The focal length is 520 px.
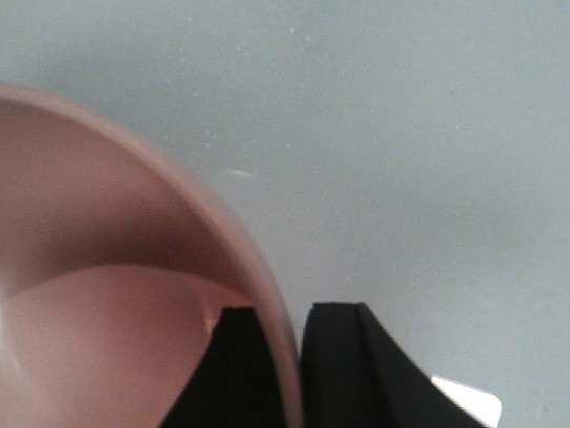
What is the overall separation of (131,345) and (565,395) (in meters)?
0.141

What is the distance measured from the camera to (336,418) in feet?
0.255

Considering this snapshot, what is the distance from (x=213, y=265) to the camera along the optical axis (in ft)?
0.465

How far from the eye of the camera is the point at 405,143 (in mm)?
186

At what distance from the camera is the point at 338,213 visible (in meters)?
0.189

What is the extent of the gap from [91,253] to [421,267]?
0.109 meters

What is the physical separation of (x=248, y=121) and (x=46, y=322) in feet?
0.314

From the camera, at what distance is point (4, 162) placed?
0.121m

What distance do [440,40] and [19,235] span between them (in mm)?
149

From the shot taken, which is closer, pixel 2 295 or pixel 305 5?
pixel 2 295

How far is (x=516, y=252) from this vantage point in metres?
0.180

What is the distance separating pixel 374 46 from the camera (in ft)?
0.619

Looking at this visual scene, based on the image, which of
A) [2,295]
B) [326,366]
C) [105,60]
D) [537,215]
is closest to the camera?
[326,366]

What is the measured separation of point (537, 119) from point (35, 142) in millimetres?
157

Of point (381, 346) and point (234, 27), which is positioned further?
point (234, 27)

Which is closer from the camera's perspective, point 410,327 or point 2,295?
point 2,295

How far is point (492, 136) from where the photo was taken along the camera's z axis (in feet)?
0.597

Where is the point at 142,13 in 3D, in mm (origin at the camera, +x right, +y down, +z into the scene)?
(-54, -77, 199)

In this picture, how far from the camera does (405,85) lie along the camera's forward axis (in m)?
0.187

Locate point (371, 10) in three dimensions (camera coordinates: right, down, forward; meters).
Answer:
(0.031, -0.074, 0.189)

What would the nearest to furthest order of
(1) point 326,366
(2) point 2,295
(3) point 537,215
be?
(1) point 326,366
(2) point 2,295
(3) point 537,215

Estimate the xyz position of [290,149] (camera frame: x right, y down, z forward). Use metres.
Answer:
(0.002, -0.024, 0.192)

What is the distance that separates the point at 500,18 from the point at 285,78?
0.256 feet
